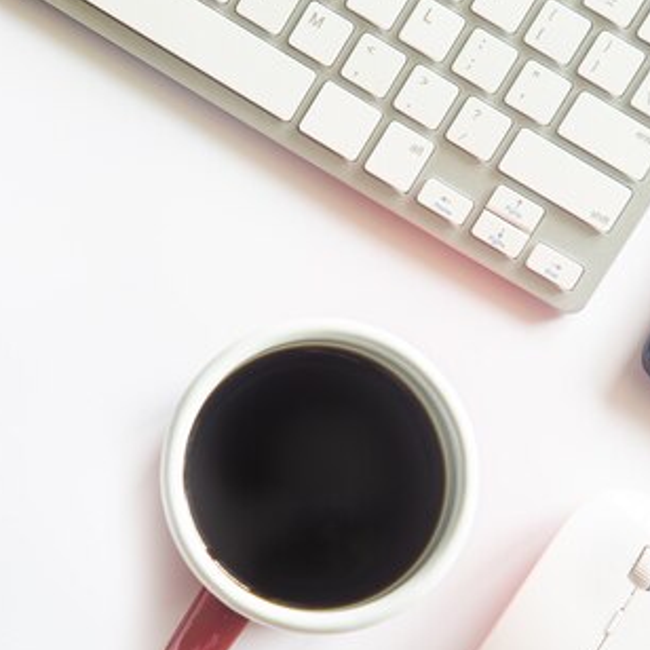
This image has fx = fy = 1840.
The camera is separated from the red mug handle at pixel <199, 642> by 510 mm.
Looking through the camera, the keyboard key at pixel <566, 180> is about 506 mm away.
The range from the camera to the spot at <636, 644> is 504 mm.
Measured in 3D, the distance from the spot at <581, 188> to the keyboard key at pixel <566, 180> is 5 mm.
